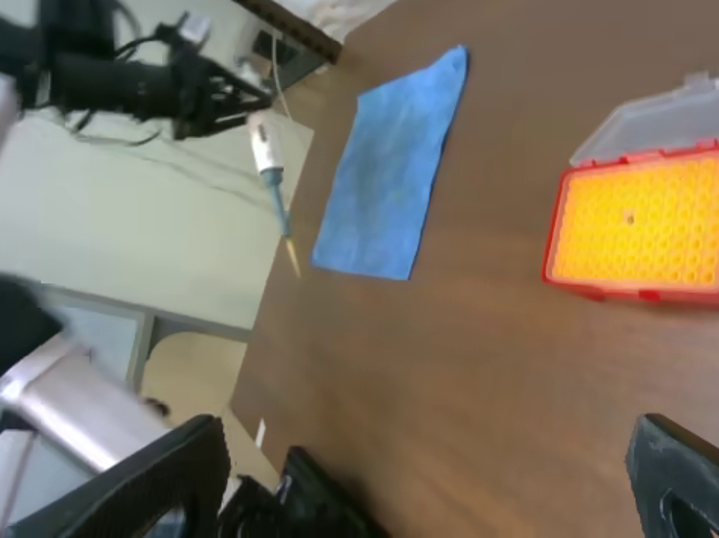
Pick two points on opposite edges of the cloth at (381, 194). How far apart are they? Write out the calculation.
Physical size ≈ 30.0 cm
Endpoints: (359, 273), (416, 72)
Apparent size = √((416 − 359)² + (273 − 72)²) = 209 px
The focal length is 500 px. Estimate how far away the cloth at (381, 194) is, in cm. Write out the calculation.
Distance from the camera = focal length × physical size ÷ apparent size = 500 × 30.0 ÷ 209 = 71.8 cm
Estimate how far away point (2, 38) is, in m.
0.452
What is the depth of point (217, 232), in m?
1.932
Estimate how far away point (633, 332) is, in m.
0.344
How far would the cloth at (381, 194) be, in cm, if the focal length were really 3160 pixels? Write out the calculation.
Distance from the camera = focal length × physical size ÷ apparent size = 3160 × 30.0 ÷ 209 = 453.6 cm
